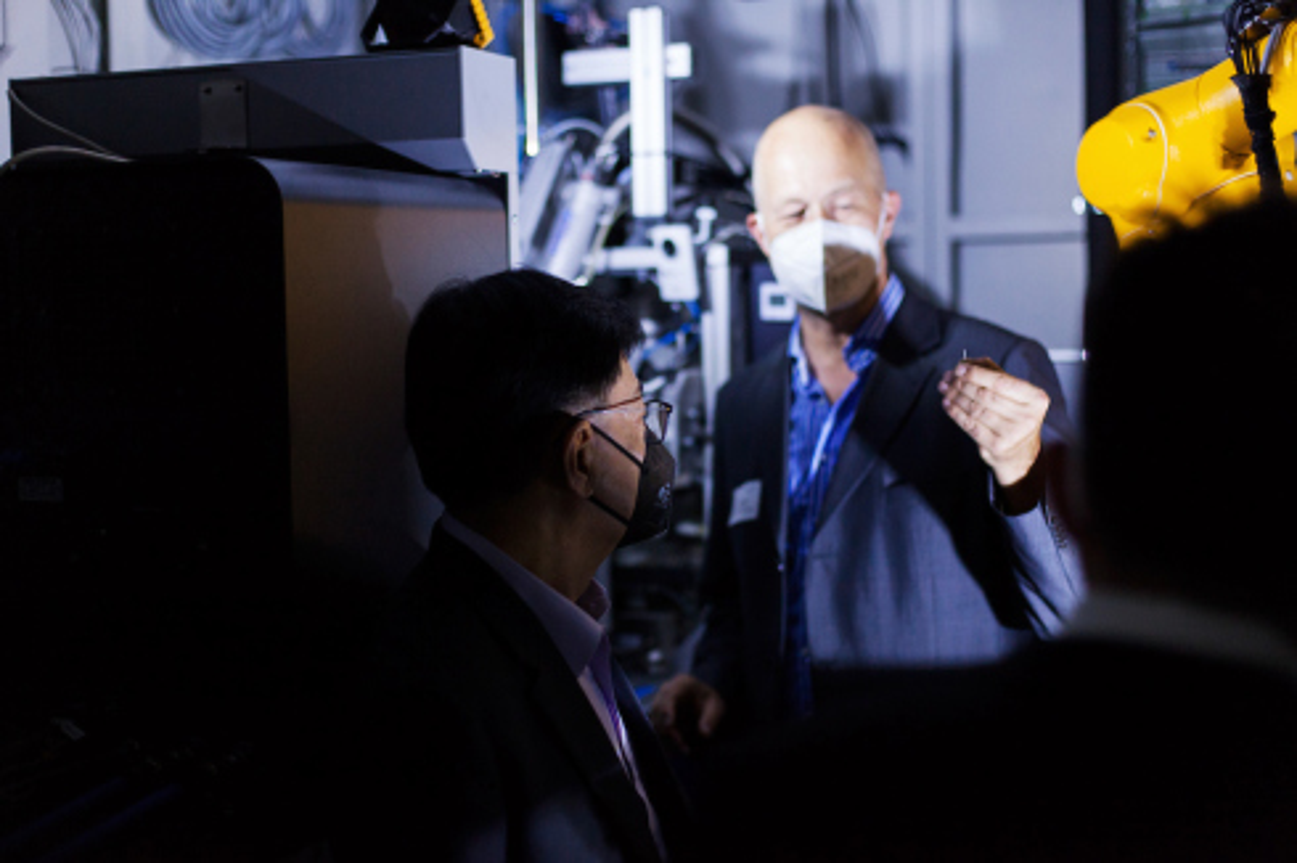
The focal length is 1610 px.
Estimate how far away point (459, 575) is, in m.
1.301
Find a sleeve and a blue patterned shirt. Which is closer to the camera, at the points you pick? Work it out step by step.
Sleeve: pixel (1041, 522), depth: about 160.3 cm
Blue patterned shirt: pixel (816, 472), depth: about 189.5 cm
Comparison: 160.3 < 189.5
Closer: sleeve
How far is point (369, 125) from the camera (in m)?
1.382
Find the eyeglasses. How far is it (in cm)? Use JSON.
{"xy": [649, 414], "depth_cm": 142.6}
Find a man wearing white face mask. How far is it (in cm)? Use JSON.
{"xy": [864, 467], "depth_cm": 182.8}
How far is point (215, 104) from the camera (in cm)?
138.7
